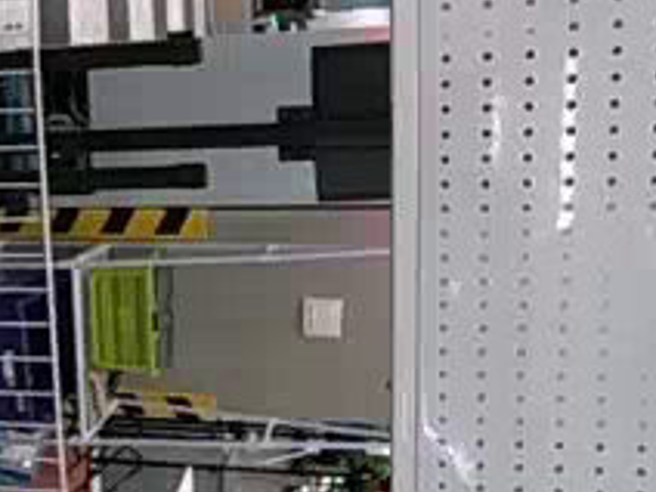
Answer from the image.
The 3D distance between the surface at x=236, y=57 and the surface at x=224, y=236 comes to 0.6 meters.
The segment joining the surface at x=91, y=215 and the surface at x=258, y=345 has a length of 0.7 meters.
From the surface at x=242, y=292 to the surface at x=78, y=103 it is 0.8 meters.
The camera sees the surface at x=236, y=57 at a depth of 2.2 meters.
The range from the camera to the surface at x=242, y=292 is 2.2 meters.
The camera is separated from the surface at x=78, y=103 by 2.1 meters.
